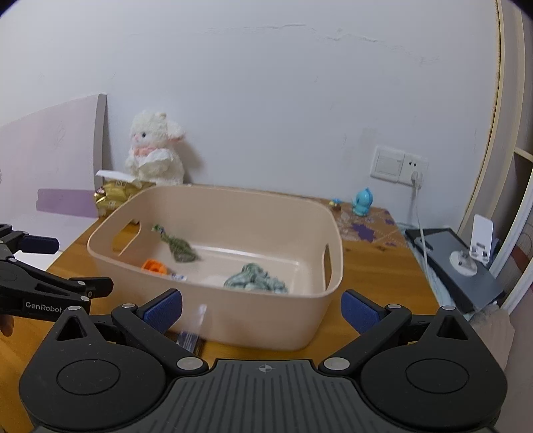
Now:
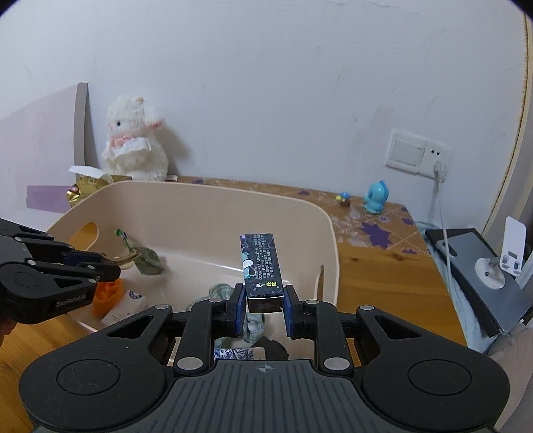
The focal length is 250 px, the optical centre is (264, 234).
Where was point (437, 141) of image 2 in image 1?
[414, 154]
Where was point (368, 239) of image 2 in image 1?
[357, 235]
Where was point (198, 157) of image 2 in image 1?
[210, 167]
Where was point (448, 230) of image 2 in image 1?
[425, 230]
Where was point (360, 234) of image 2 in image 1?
[350, 231]
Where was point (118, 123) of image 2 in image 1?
[144, 135]
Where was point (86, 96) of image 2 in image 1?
[105, 106]
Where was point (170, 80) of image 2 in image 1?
[188, 99]
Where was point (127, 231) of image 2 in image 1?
[164, 227]
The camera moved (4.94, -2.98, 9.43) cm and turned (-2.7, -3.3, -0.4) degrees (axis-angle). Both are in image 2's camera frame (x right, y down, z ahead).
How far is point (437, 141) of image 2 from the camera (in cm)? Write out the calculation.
Match in image 1: (414, 154)
Lens distortion: too large to triangulate
Depth ≈ 44.0 cm
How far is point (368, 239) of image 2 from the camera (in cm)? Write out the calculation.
Match in image 1: (357, 235)
Lens distortion: too large to triangulate
Depth ≈ 41.6 cm
